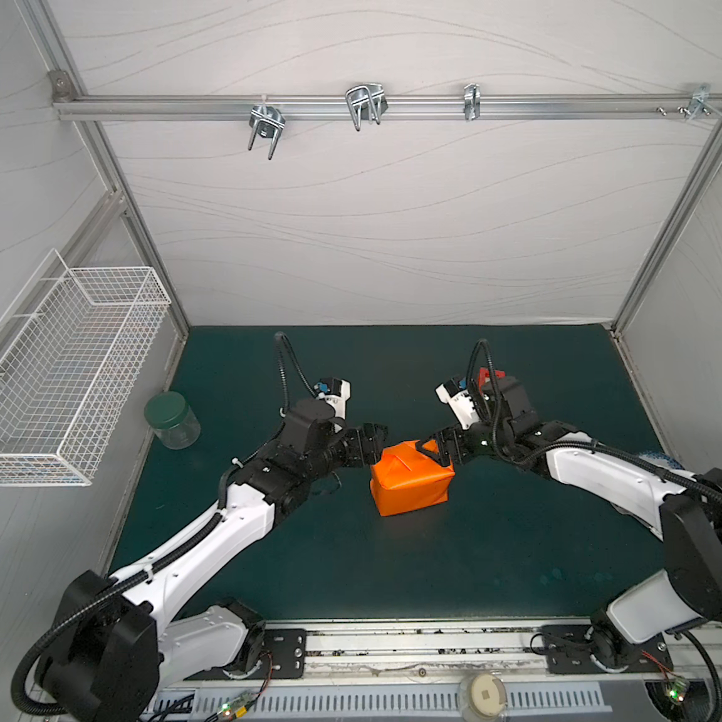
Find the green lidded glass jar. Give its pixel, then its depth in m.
(177, 425), 0.940 m
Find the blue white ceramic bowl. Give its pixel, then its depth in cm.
(657, 458), 93.9 cm
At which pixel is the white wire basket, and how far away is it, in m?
(42, 397), 0.700 m
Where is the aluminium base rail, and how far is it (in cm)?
(452, 652), 76.5 cm
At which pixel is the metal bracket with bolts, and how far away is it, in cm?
(701, 103), 78.6 cm
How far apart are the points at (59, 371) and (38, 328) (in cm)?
7.3
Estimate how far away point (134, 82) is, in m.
0.821
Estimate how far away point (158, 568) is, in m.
0.451
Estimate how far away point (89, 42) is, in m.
0.777
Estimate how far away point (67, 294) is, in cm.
77.0
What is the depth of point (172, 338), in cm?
123.9
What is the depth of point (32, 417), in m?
0.678
